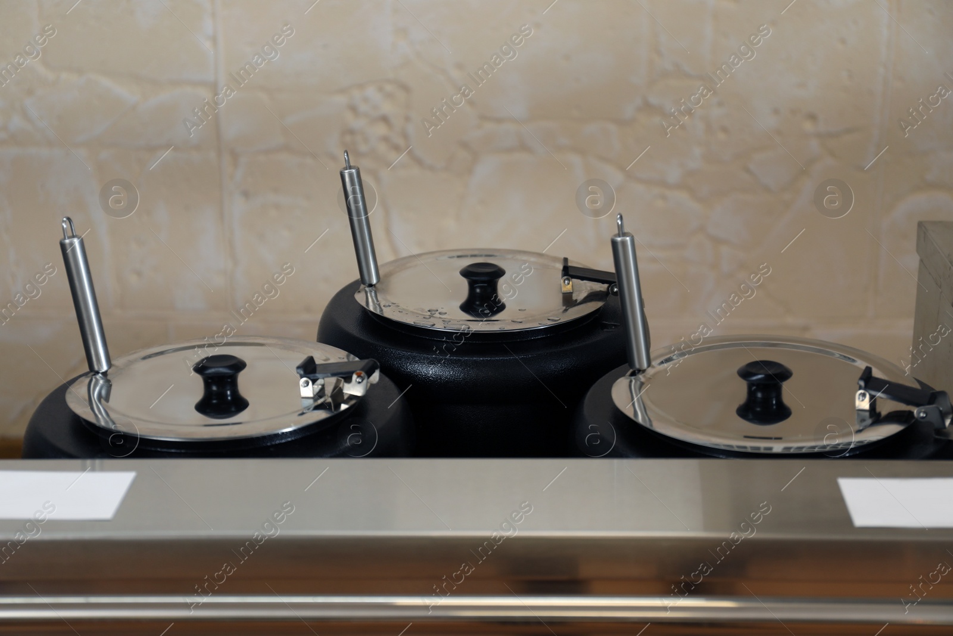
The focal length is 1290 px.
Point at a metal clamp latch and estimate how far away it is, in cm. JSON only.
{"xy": [336, 378], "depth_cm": 116.0}
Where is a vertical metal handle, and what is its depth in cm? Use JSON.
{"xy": [631, 298], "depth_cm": 111.3}
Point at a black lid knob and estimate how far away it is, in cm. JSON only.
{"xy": [765, 392], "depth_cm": 110.4}
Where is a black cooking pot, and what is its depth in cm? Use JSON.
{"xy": [226, 406], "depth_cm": 112.6}
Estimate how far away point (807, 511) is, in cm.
86.7
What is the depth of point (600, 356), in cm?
132.0
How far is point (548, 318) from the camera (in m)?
1.34
